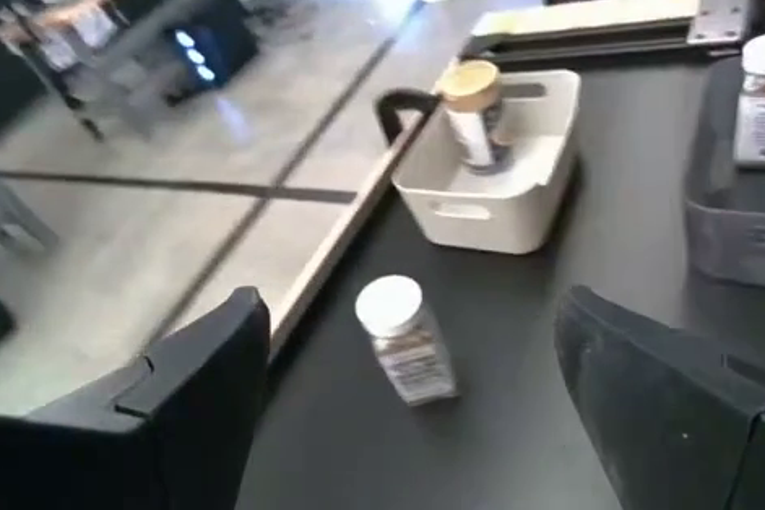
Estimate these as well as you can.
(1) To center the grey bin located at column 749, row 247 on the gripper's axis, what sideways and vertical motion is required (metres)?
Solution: 0.293 m right / 0.102 m down
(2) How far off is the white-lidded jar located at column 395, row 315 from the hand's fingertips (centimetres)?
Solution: 29.8 cm
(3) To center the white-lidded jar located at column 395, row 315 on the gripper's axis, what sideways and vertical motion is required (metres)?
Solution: 0.014 m right / 0.149 m down
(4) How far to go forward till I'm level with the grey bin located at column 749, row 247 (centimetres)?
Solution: 28.3 cm
